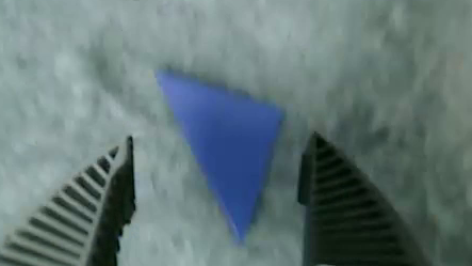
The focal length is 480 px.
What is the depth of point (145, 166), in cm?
17.9
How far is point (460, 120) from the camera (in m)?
0.173
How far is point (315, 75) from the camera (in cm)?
18.1
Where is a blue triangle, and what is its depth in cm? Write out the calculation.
Pixel: (229, 128)
Endpoints: (196, 157), (282, 113)
Size in the image = √((282 − 196)² + (157 − 113)²) = 97 px
True size ≈ 3.5 cm
Distance = focal length × true size / size in the image = 480 × 3.5 / 97 = 17.3 cm
